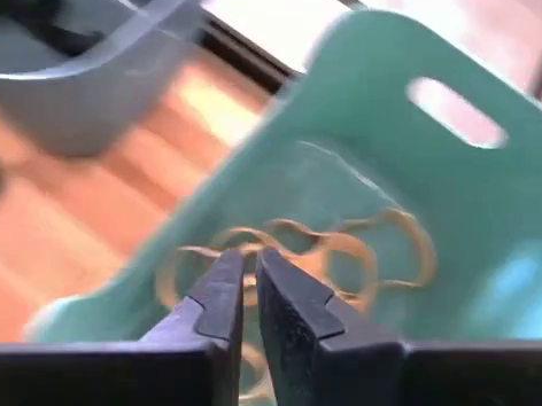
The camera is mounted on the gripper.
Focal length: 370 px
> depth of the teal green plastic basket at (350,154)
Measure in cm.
29.6
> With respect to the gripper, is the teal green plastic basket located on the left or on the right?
right
